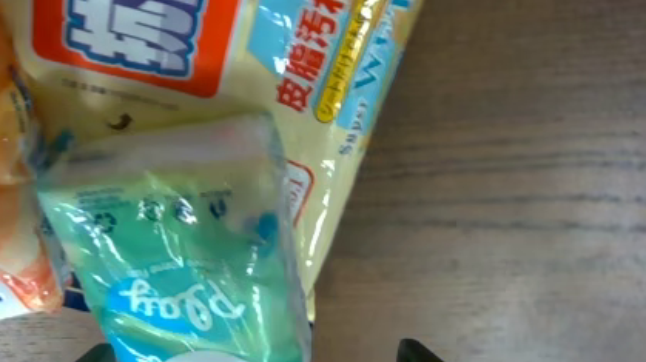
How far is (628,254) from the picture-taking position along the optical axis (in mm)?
174

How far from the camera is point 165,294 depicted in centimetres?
10.3

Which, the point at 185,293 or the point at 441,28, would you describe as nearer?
the point at 185,293

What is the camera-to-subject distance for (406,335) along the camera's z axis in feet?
0.59

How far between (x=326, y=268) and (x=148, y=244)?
7.9cm

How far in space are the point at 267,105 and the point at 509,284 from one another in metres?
0.11

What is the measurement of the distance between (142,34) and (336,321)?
0.12 metres

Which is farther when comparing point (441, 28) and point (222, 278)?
point (441, 28)

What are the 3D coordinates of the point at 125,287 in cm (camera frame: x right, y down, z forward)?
(-4.2, 2.3, 10.1)

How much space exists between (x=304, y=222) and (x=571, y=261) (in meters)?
0.10

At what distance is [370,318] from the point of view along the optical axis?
176 mm

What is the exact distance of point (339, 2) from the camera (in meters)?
0.10

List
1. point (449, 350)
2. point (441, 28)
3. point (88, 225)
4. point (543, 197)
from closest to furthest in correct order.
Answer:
point (88, 225), point (441, 28), point (543, 197), point (449, 350)

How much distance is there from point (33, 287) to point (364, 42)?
94mm

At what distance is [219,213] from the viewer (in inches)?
3.84

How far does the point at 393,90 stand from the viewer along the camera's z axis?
144mm

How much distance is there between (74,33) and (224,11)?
34mm

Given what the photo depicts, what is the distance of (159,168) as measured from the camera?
0.319 feet

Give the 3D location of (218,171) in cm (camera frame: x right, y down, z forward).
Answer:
(-2.1, -0.2, 9.6)

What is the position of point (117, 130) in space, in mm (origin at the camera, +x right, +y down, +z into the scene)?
(-50, -12, 117)

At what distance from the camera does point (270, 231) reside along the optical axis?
102 mm

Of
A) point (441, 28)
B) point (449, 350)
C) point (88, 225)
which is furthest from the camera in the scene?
point (449, 350)

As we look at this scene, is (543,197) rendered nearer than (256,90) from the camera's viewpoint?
No
